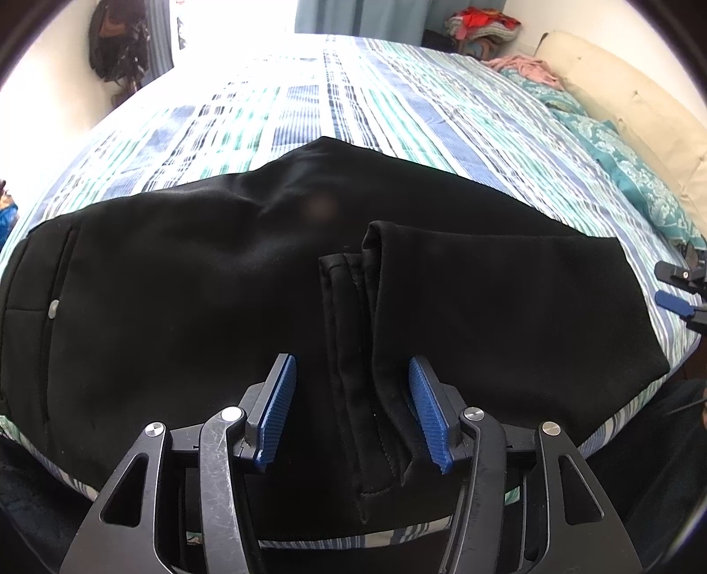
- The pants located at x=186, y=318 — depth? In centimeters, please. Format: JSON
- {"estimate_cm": 11.9}
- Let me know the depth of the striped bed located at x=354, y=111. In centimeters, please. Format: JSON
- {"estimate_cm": 32.0}
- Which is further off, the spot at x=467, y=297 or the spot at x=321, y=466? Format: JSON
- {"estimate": "spot at x=467, y=297"}
